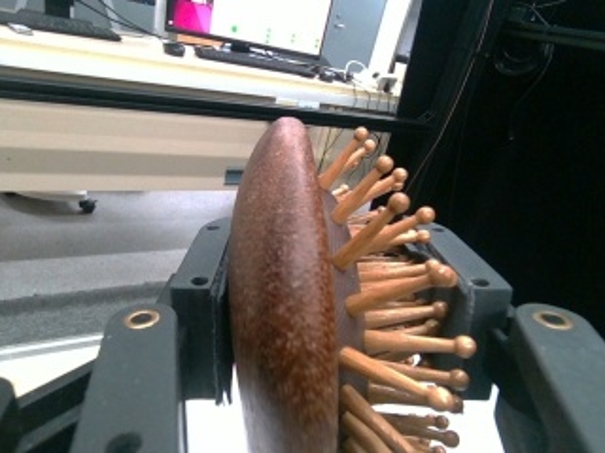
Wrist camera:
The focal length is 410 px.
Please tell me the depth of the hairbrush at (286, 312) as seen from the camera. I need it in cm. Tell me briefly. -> The estimated depth of the hairbrush at (286, 312) from the camera is 6.4 centimetres.
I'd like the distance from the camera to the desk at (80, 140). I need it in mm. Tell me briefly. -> Along the camera's viewing axis, the desk at (80, 140) is 1161 millimetres out.
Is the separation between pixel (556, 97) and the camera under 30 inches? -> no
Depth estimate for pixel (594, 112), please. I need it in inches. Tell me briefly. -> In camera coordinates, pixel (594, 112) has a depth of 43.9 inches.
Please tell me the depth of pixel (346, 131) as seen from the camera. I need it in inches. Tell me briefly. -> From where the picture was taken, pixel (346, 131) is about 61.9 inches away.
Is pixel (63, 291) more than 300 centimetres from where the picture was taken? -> no
